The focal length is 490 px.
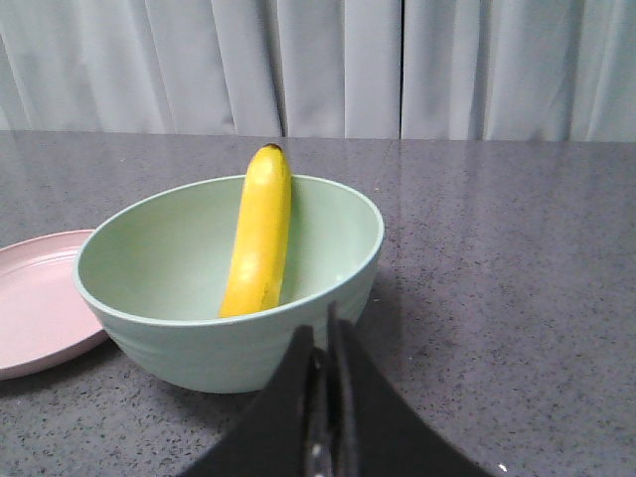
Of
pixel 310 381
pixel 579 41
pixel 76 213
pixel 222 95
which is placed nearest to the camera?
pixel 310 381

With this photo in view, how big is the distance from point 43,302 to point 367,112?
1.760 ft

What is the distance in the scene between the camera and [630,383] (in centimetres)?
31.5

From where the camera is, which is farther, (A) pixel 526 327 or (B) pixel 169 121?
(B) pixel 169 121

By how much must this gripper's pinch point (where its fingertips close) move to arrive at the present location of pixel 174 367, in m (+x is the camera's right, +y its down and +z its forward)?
(-0.079, 0.044, 0.151)

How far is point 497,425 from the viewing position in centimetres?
29.4

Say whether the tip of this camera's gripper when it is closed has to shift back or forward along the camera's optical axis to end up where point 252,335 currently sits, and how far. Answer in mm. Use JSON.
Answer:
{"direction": "forward", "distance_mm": 133}

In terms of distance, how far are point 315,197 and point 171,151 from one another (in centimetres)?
47.8

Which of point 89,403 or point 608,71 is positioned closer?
point 89,403

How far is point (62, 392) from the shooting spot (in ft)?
1.120

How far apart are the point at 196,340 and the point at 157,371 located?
0.053 metres

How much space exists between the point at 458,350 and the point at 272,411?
30.2 cm

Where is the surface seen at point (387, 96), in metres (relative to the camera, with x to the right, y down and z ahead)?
(0.112, -0.202, 0.763)

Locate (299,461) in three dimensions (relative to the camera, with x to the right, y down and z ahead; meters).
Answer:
(-0.002, 0.030, 0.064)

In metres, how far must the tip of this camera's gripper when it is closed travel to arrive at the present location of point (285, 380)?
0.031

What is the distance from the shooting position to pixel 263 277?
34.8cm

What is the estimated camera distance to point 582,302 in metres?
0.391

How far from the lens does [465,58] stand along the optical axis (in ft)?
2.319

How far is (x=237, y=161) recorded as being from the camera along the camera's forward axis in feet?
2.427

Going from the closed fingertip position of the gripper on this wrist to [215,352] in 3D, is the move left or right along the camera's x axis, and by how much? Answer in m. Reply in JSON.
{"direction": "left", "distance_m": 0.054}

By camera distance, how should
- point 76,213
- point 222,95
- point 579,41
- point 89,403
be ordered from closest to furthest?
point 89,403
point 76,213
point 579,41
point 222,95

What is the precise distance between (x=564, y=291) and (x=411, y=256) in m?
0.131

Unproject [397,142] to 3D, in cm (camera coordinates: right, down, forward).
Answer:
(12.9, -13.3, 77.1)

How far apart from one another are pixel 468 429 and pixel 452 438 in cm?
1.2

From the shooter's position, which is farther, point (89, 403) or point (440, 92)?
point (440, 92)

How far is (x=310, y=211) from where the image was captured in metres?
0.404

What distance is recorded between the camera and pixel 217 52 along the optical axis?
2.612ft
